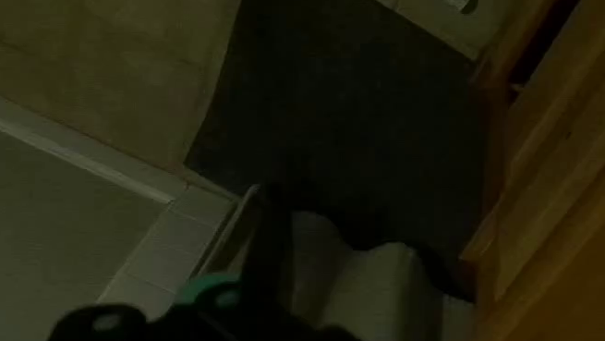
Point (x=240, y=46) sits one hundred forty-one centimetres from the camera.
From the viewpoint of this photo, point (x=517, y=24) is one hundred two centimetres away.
Looking at point (x=568, y=271) and point (x=203, y=52), the one further back is point (x=203, y=52).
The distance from the camera to point (x=64, y=6) is one hundred fifty-four centimetres.
The distance between the lens and point (x=306, y=211) is one hundred fifty-six centimetres.
